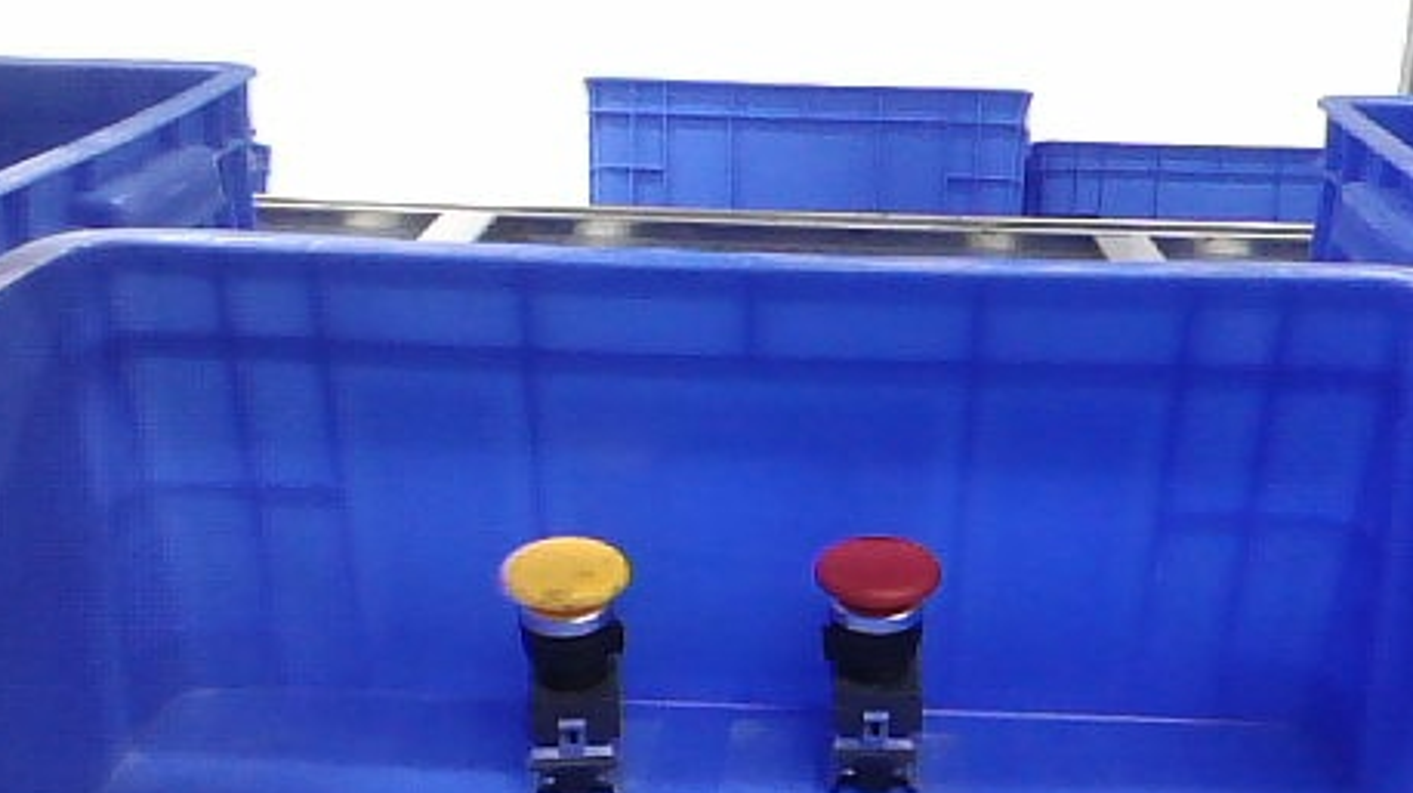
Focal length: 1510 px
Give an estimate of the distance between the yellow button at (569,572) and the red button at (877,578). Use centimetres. Approximately 8.8 centimetres.
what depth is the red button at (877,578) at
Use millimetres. Approximately 432 millimetres.
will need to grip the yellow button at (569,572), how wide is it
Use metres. Approximately 0.036 metres.
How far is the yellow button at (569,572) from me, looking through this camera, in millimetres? Approximately 428 millimetres.
